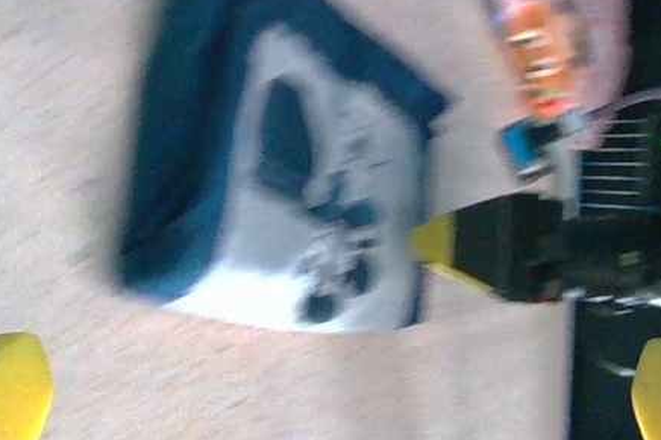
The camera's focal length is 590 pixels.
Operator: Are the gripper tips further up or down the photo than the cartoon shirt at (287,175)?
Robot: The gripper tips are further down in the photo.
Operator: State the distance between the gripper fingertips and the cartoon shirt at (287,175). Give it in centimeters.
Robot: Right now, the cartoon shirt at (287,175) is 23.5 cm from the gripper tips.
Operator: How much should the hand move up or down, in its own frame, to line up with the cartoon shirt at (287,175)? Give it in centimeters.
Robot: The up/down move of the end effector in its own frame that lines it up with the cartoon shirt at (287,175) is 8.7 cm down.
